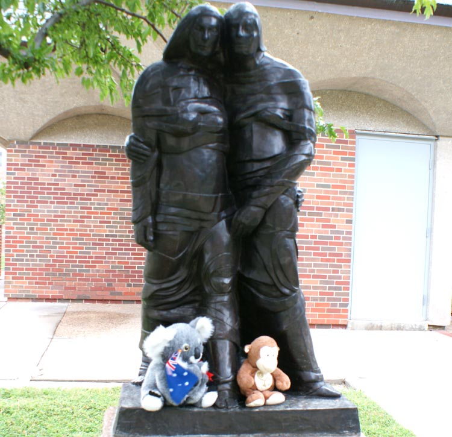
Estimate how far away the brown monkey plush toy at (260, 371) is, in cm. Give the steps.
Edge pixels: (263, 335), (263, 405)
Actual span ≈ 33.0 cm
Apparent span = 405 − 335 = 70 px
Focal length ≈ 470 px
Depth = focal length × actual span / apparent span = 470 × 33.0 / 70 = 221.6 cm
